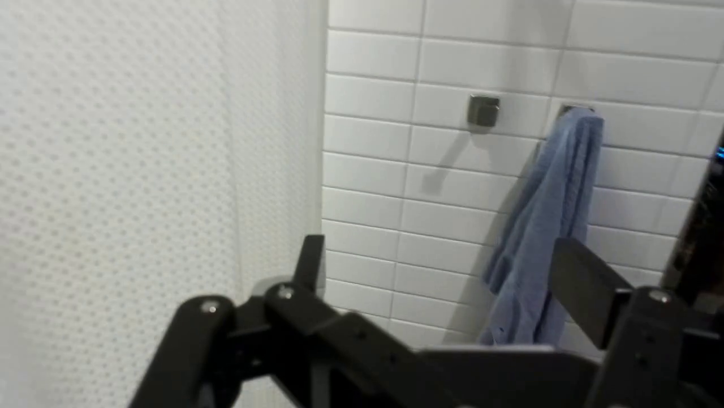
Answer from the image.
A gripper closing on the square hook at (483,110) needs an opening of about 6 cm.
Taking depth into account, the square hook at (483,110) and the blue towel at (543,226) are 26 cm apart.
